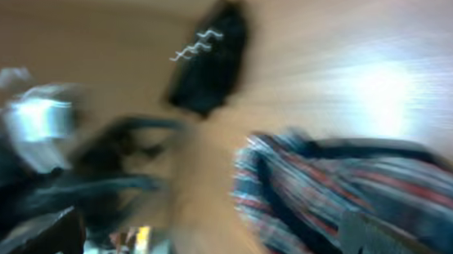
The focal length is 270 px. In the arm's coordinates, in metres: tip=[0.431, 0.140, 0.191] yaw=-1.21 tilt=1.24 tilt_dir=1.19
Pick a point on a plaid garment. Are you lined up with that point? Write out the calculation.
Plaid garment: at (397, 189)
Spot straight below the gripper: (449, 212)
Error right in the image ≈ -0.023 m
Error up in the image ≈ 0.014 m
Image right, in the arm's axes = (cos(yaw), sin(yaw)) = (cos(-1.21), sin(-1.21)) = (0.353, -0.936)
Image up, in the arm's axes = (-sin(yaw), cos(yaw)) = (0.936, 0.353)
Move = error right × image right + error up × image up = -0.023 × (0.353, -0.936) + 0.014 × (0.936, 0.353) = (0.005, 0.026) m
Target = tip + move = (0.431, 0.140) + (0.005, 0.026) = (0.436, 0.166) m
Distance to move = √(0.005² + 0.026²) = 0.026 m
Lined up (within 0.02 m)? 0.026 ≥ 0.02, so no
